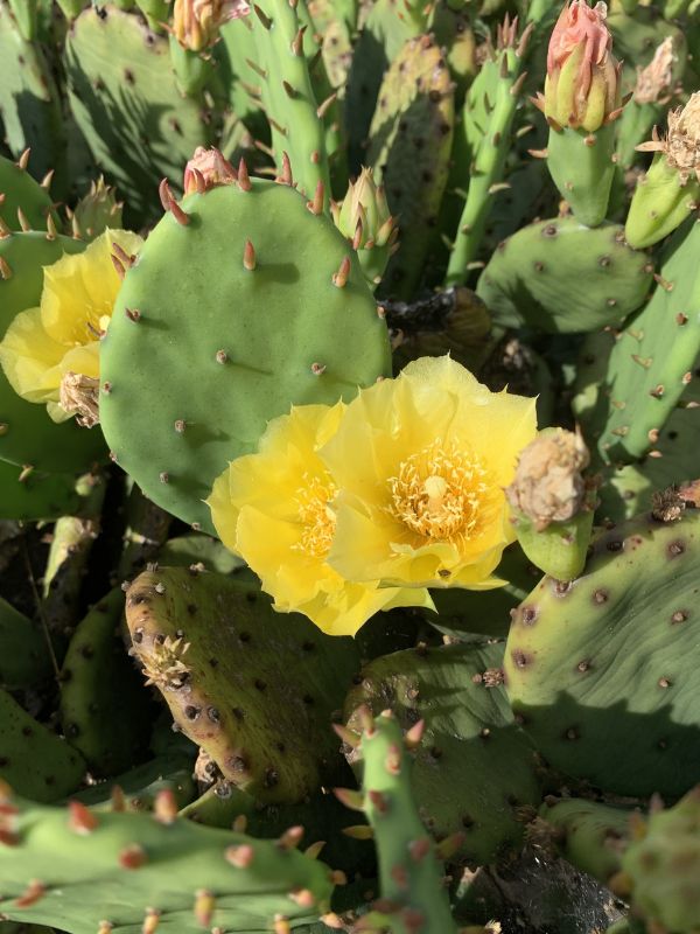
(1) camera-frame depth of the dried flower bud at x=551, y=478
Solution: I'd estimate 42.4 centimetres.
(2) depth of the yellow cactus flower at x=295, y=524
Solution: I'd estimate 50.0 centimetres.
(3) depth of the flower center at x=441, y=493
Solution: I'd estimate 48.4 centimetres.
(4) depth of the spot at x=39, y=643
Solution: I'd estimate 63.2 centimetres.
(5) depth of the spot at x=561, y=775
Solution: I'd estimate 55.0 centimetres.
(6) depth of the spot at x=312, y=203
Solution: I'd estimate 49.2 centimetres.
